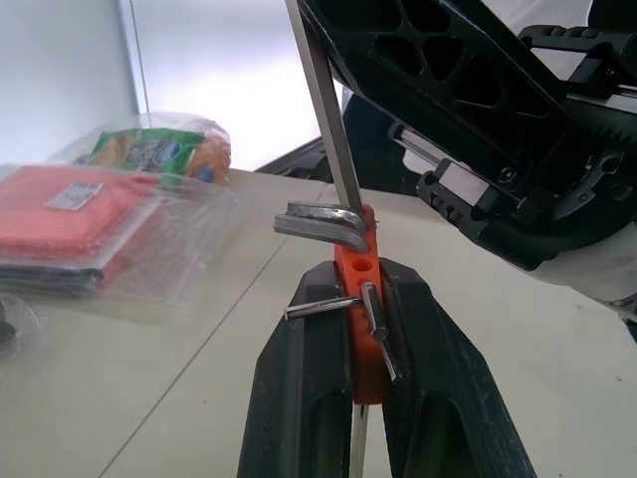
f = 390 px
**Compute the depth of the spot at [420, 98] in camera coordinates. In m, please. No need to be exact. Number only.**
0.08

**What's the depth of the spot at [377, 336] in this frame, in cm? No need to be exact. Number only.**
7

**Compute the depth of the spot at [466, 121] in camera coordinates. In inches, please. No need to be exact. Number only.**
3

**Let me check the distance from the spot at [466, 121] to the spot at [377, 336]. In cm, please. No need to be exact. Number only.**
5

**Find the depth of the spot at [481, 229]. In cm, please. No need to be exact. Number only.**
11

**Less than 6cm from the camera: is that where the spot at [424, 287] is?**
No

